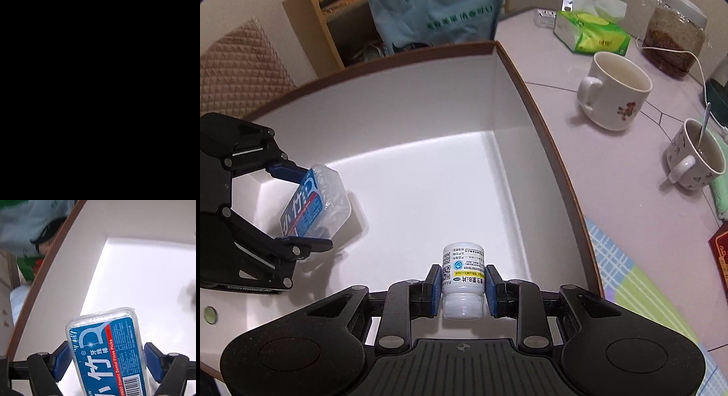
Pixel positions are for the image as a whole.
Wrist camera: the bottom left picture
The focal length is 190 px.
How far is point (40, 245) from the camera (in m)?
0.256
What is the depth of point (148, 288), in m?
0.281
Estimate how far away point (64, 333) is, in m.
0.250
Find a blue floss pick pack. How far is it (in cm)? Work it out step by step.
Position in the image: (107, 348)
Endpoints: (74, 365), (143, 351)
Size in the image = √((143 − 74)² + (365 − 351)²) = 70 px
Physical size ≈ 5.3 cm
Depth = focal length × physical size / size in the image = 190 × 5.3 / 70 = 14.4 cm
